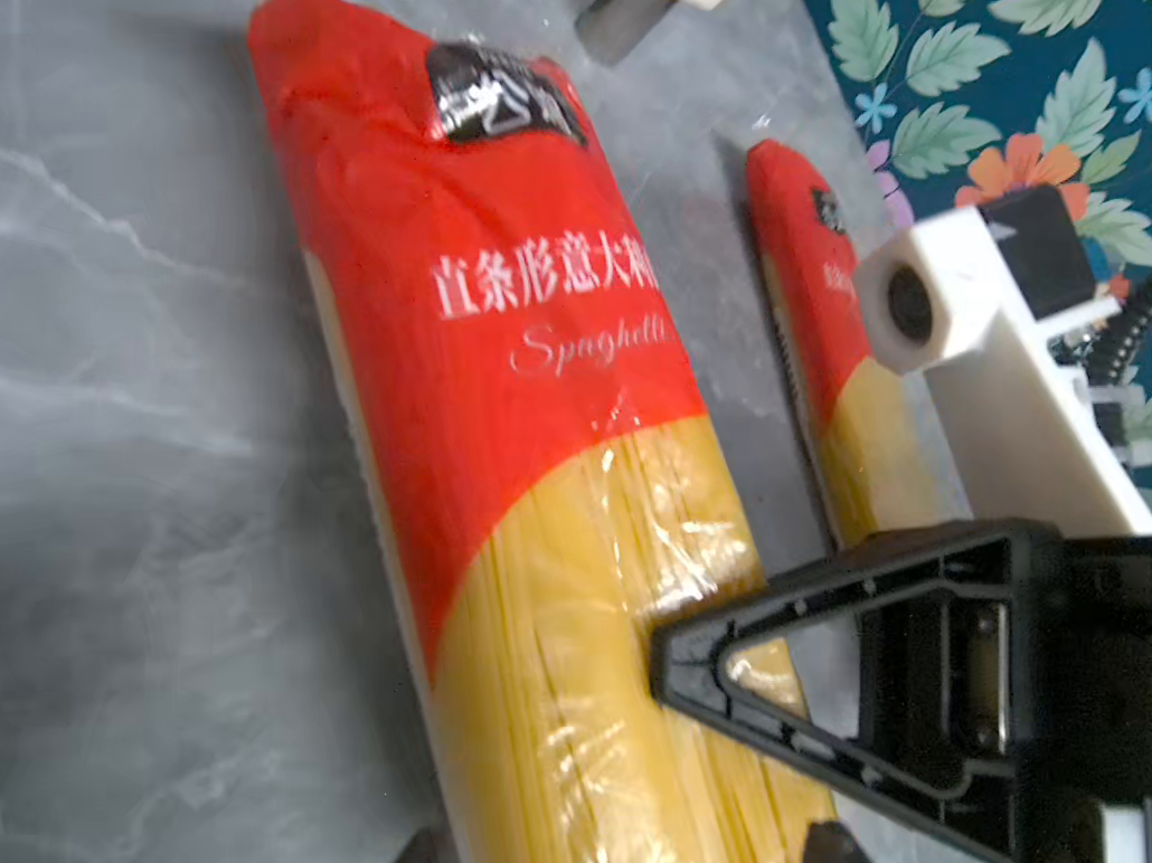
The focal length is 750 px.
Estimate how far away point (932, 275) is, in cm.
17.5
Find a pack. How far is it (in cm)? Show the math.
Location: (535, 413)
Edges: (393, 583), (736, 493)
Size in the image = √((736 - 393)² + (583 - 493)²) = 355 px
Actual size ≈ 7.7 cm
Depth = focal length · actual size / size in the image = 750 · 7.7 / 355 = 16.3 cm
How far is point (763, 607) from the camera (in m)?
0.158
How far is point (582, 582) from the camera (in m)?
0.150
